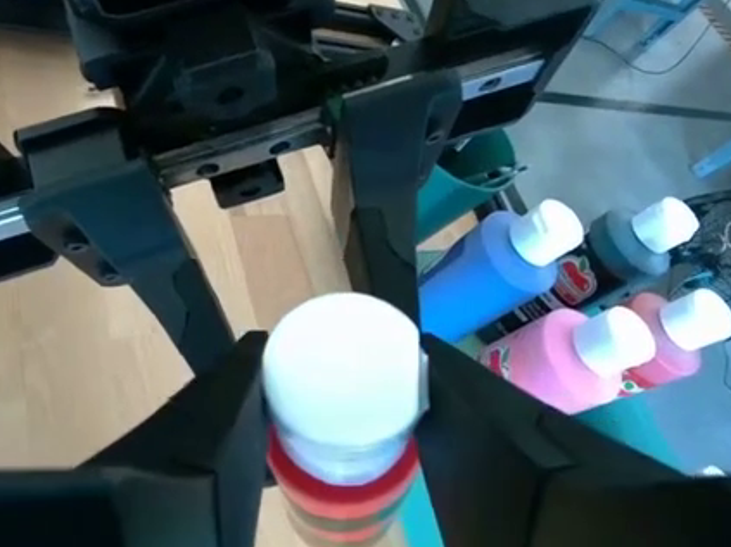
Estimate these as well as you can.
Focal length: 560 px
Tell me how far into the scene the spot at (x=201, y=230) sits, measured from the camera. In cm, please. approx. 37.5cm
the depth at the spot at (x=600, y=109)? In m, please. approx. 2.784m
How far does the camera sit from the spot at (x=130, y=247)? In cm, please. approx. 12.2cm
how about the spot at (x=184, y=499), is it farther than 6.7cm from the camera no
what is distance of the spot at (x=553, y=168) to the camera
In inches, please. approx. 91.5in
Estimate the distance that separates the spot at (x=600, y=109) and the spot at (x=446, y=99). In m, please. approx. 2.952m
